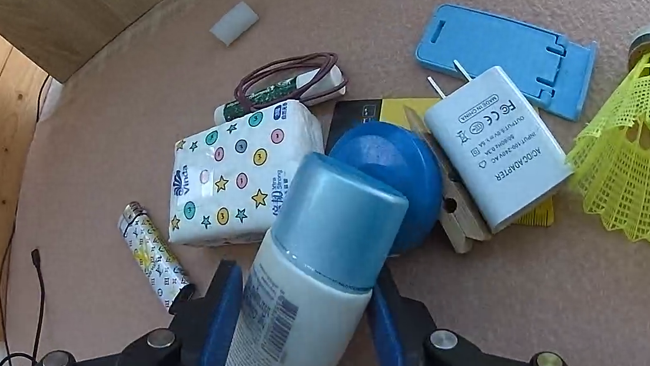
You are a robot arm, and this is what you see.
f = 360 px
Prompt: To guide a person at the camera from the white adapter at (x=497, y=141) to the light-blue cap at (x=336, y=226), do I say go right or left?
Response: left

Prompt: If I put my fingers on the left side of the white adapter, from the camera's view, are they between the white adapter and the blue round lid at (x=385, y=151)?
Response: yes

